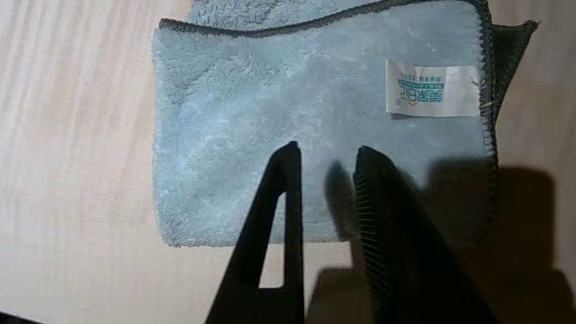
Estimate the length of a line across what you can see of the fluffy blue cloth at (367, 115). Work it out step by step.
Real size ≈ 16.2 cm
Edge pixels: (157, 115), (493, 115)
Apparent size = 493 − 157 = 336 px
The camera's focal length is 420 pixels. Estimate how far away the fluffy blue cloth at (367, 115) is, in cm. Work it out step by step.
Distance from the camera = focal length × real size / apparent size = 420 × 16.2 / 336 = 20.2 cm
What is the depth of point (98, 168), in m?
0.247
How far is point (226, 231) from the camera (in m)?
0.214
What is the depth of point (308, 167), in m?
0.197
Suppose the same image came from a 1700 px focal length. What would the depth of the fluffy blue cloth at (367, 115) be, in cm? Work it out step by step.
Distance from the camera = focal length × real size / apparent size = 1700 × 16.2 / 336 = 82.0 cm
